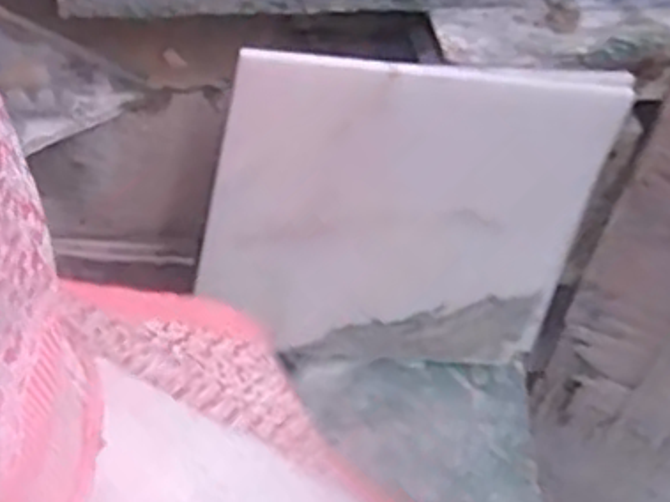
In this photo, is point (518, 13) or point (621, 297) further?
point (621, 297)

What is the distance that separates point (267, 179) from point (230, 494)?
0.404 metres

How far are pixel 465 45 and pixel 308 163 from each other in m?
0.151

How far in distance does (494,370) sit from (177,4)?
0.459 m

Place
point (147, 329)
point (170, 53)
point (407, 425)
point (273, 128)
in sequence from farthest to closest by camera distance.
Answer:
point (407, 425) > point (170, 53) > point (273, 128) > point (147, 329)

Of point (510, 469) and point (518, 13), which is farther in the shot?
point (510, 469)

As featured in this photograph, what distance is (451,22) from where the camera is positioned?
0.820 meters

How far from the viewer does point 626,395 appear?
103.4 cm

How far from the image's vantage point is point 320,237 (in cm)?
87.4

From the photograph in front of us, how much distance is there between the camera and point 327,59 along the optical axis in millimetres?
758

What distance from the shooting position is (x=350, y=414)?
0.969 metres

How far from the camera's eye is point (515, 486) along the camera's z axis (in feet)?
3.142

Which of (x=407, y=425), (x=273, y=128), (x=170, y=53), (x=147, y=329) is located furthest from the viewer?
(x=407, y=425)

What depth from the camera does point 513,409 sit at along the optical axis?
100.5 cm

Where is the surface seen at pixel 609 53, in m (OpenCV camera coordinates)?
(0.212, -0.154, 0.831)

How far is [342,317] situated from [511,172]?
0.200 m

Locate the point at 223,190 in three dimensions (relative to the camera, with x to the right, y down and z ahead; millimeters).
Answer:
(-89, -49, 830)

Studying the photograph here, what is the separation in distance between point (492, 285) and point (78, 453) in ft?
1.940

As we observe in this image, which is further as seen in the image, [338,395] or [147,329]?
[338,395]

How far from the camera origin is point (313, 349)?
952 mm

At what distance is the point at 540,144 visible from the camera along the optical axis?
828mm

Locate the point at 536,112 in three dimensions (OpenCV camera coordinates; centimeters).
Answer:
(15.2, -10.6, 80.8)

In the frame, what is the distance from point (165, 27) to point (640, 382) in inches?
21.49
